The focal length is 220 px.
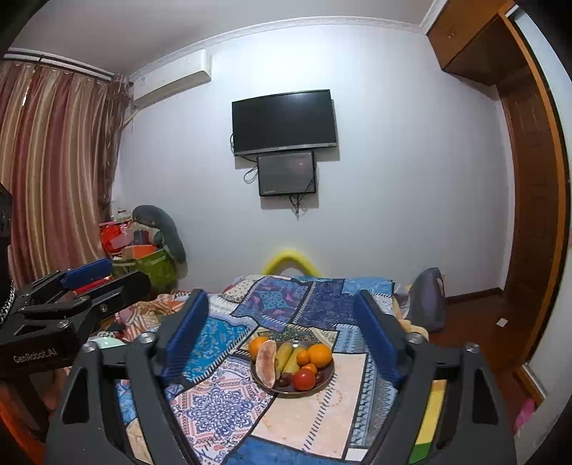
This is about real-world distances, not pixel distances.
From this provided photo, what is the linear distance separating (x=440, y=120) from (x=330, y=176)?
1.05 m

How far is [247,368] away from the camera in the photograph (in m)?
0.46

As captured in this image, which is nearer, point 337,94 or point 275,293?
point 275,293

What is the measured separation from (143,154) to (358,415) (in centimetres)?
230.2

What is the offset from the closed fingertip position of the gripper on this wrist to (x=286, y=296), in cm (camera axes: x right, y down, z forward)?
(2.6, 18.3, 66.5)

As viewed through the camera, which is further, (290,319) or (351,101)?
(351,101)

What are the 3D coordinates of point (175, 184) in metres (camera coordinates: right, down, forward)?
(-0.876, -0.445, 1.687)

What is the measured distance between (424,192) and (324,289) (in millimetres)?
1153

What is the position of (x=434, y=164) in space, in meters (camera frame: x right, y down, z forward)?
(1.145, -0.538, 1.277)

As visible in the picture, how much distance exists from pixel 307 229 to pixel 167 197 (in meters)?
1.21

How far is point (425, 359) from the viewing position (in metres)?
0.07

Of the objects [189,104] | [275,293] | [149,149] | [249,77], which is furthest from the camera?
[149,149]

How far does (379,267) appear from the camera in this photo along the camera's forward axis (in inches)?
59.54

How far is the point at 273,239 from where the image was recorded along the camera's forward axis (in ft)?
5.33

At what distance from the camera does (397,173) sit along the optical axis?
1.36 m

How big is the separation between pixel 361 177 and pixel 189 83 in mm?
1623

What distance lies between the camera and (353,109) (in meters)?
1.33

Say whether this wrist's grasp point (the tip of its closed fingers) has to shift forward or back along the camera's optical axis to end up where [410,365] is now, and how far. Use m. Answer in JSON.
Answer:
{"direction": "back", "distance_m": 0.057}

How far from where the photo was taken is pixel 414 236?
55.72 inches

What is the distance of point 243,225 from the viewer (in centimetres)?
164.7

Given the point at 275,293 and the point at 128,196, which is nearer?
the point at 275,293

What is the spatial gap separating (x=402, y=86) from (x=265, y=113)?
3.590 feet

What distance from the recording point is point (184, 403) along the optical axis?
32.0 centimetres

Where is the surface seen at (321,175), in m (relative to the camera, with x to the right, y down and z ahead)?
(0.290, -0.424, 1.471)

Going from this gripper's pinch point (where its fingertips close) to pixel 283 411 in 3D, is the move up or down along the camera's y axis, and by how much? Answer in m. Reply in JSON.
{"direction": "down", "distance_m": 0.302}

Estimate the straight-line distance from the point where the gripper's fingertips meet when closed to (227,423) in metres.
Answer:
0.36

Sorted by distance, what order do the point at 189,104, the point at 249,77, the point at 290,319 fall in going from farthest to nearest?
the point at 189,104, the point at 249,77, the point at 290,319
